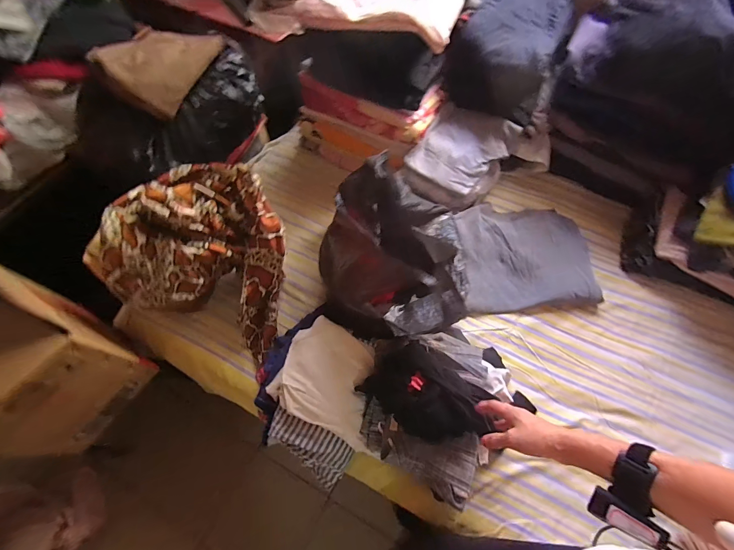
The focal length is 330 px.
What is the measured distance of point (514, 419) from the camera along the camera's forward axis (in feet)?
1.616

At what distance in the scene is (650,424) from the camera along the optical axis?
759 mm

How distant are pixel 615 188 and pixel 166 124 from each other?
52.81 inches

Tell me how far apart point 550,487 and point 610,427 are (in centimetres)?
20.2

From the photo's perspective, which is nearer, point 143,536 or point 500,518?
point 500,518

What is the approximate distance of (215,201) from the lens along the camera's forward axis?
740 mm

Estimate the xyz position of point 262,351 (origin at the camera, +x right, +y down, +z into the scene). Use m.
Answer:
(-0.263, 0.193, 0.819)

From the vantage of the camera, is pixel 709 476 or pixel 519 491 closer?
pixel 709 476

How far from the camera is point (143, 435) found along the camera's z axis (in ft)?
4.012

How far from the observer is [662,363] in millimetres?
818

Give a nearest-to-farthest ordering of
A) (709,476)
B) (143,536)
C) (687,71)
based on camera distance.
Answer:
(709,476), (687,71), (143,536)

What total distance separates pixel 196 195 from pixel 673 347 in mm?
1241

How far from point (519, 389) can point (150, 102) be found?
45.28 inches

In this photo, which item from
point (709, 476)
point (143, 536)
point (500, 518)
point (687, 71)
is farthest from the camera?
point (143, 536)

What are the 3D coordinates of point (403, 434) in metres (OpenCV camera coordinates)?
(0.078, 0.344, 0.701)

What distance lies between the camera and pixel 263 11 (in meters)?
1.068

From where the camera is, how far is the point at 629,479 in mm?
373

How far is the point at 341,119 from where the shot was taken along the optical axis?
1022 millimetres

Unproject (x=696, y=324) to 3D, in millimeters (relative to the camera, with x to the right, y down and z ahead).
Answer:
(874, 130, 864)

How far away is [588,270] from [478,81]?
25.04 inches

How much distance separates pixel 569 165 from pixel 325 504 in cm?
142.7

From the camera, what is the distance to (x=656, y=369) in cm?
81.2

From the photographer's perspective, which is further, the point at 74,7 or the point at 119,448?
the point at 119,448
